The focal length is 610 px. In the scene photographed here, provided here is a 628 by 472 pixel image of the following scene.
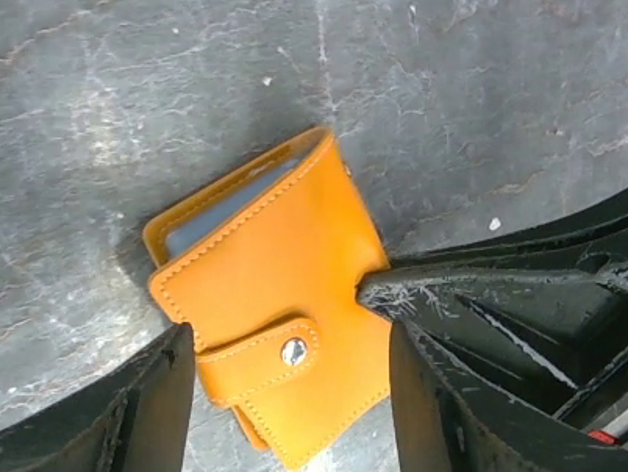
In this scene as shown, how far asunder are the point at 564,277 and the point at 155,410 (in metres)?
0.134

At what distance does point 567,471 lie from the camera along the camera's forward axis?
64 mm

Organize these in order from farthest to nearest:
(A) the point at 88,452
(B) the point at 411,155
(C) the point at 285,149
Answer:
(B) the point at 411,155 > (C) the point at 285,149 > (A) the point at 88,452

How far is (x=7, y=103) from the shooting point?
159mm

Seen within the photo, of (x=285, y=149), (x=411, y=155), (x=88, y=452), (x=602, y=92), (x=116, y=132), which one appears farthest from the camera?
(x=602, y=92)

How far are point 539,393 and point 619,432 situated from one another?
29 mm

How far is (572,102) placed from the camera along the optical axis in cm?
29.4

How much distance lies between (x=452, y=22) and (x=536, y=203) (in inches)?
4.07

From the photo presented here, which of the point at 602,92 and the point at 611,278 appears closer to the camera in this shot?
the point at 611,278

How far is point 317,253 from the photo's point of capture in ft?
0.684

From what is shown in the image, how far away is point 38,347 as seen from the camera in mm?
178

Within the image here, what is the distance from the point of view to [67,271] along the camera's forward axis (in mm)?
178

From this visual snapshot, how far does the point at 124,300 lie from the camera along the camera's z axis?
0.190 m

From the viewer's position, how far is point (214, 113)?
19.2 cm

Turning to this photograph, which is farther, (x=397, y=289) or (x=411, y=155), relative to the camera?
(x=411, y=155)

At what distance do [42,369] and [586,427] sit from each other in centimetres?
16.8

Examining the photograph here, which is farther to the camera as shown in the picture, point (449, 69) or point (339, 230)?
point (449, 69)

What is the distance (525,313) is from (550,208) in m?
0.115

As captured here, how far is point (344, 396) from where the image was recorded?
9.14 inches

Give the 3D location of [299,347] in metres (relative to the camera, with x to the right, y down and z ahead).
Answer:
(-0.005, 0.038, 0.207)

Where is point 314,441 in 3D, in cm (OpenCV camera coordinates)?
(0.0, 7.8, 22.8)

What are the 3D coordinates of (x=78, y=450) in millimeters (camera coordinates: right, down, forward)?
(-29, 27, 74)

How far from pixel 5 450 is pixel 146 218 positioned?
0.120m
